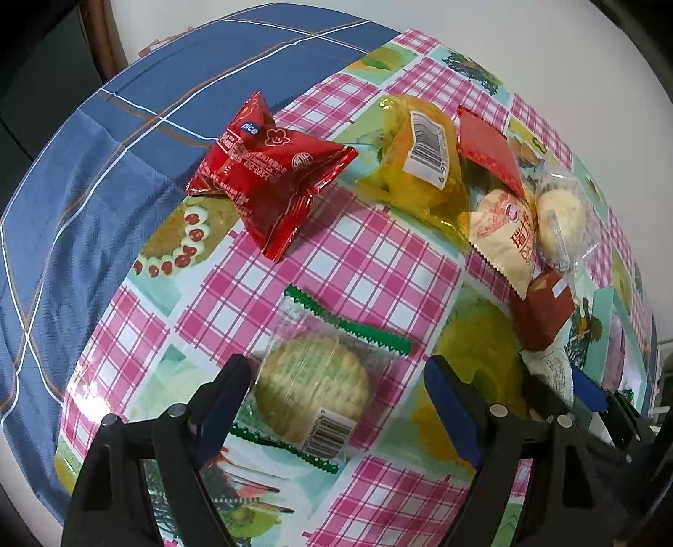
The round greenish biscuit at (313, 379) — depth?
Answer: It's roughly 0.100 metres from the lens.
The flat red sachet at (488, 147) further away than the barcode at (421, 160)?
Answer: Yes
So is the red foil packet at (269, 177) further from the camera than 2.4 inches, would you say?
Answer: Yes
